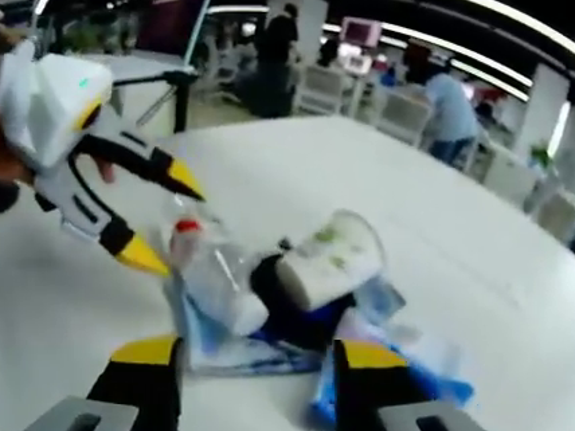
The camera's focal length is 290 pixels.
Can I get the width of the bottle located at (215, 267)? 2.4in.
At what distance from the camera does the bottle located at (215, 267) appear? 8.8in.
